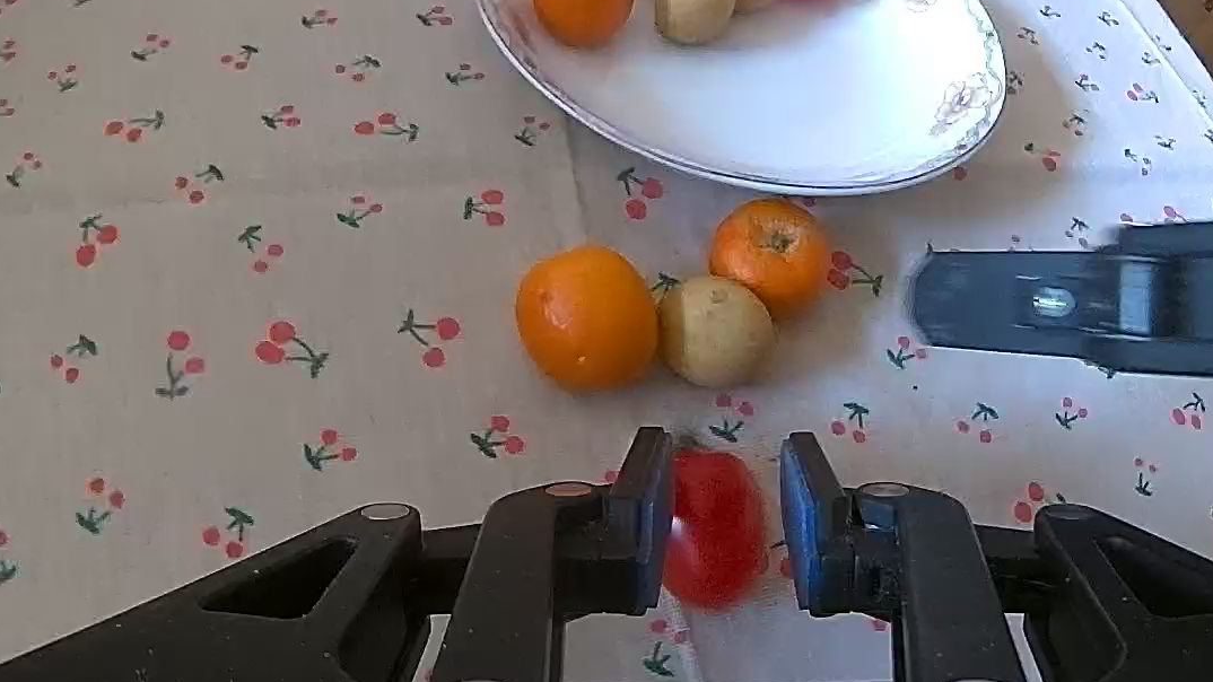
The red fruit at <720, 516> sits 7.0 inches from the camera.
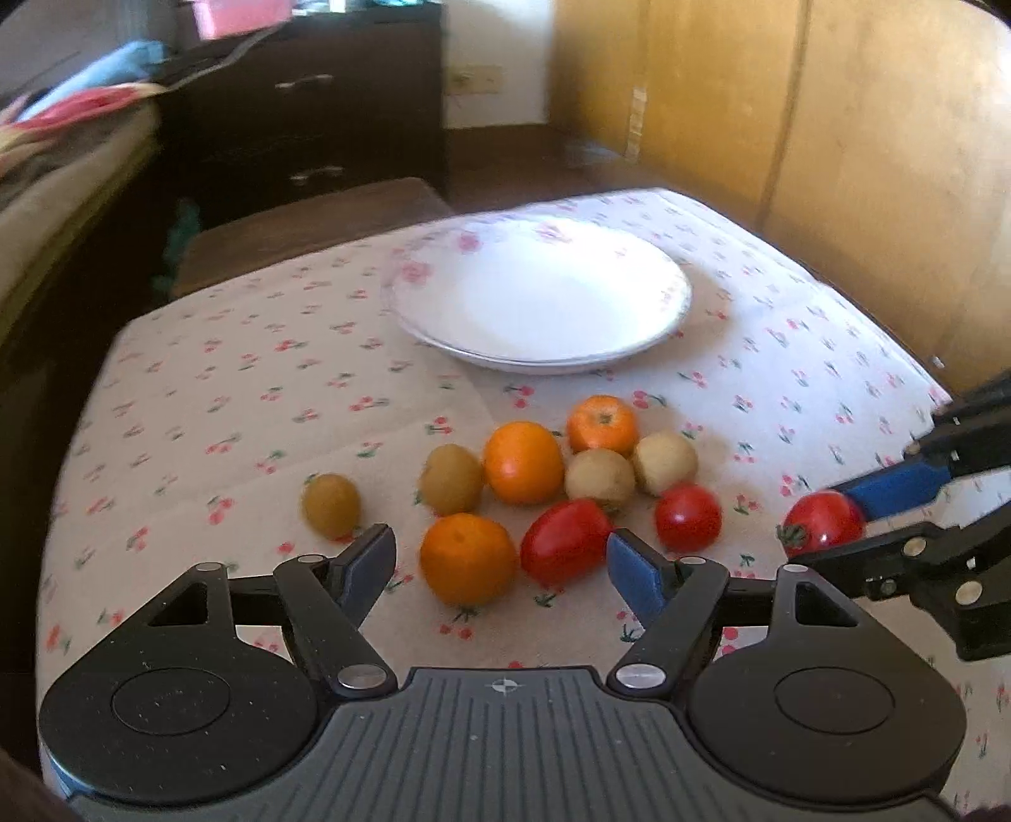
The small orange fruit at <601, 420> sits 8.1 inches from the camera.
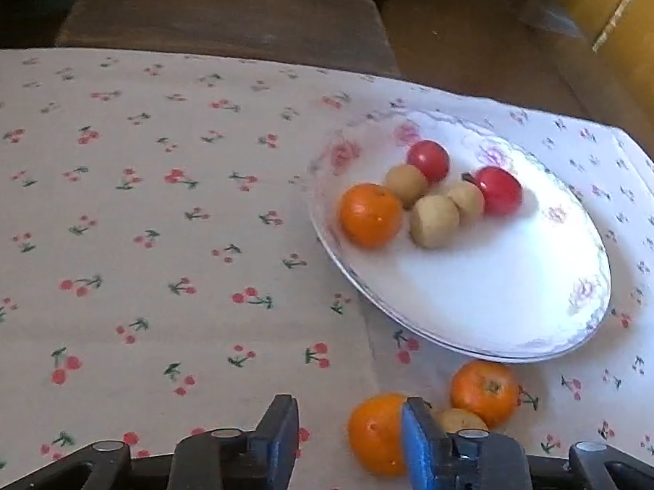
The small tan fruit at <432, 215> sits 11.5 inches from the camera.
